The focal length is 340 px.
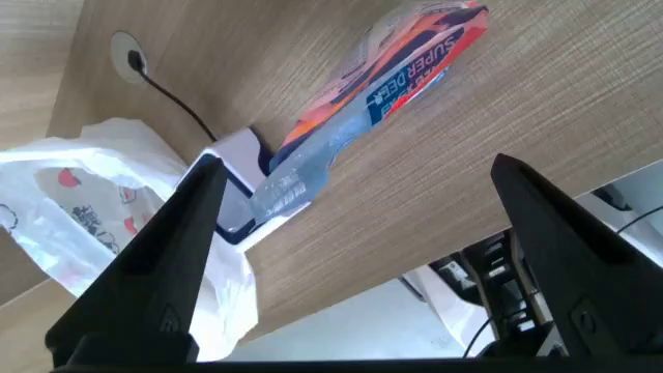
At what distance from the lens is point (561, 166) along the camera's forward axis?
10.31 inches

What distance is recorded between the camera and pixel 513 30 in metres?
0.241

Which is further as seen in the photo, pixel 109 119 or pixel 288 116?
pixel 109 119

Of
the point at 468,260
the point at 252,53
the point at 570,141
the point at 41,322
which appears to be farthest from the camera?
the point at 468,260

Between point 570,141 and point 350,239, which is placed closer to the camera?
point 570,141

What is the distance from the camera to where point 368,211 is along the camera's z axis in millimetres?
348

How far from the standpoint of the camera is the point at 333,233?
0.378 meters

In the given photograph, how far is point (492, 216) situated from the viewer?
0.298 m

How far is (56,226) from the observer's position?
1.316 feet

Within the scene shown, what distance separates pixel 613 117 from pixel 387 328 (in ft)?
4.579

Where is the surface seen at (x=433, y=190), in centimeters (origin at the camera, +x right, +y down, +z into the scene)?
(9.5, 0.4, 31.1)

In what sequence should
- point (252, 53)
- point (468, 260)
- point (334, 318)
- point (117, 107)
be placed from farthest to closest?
point (334, 318) → point (468, 260) → point (117, 107) → point (252, 53)

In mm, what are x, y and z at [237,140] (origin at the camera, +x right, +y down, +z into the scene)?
(-95, -47, 351)

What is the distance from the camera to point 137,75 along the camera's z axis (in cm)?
41.7

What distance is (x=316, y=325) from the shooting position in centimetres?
163.8

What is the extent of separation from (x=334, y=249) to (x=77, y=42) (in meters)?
0.409

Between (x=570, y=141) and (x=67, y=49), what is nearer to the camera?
(x=570, y=141)

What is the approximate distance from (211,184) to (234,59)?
27.7cm

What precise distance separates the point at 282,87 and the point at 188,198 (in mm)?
257

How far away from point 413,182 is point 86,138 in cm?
37.7

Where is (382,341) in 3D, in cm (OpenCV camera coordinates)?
(23.5, 69.1, 149.8)

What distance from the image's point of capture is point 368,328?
1507mm

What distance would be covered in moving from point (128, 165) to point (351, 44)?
0.934ft
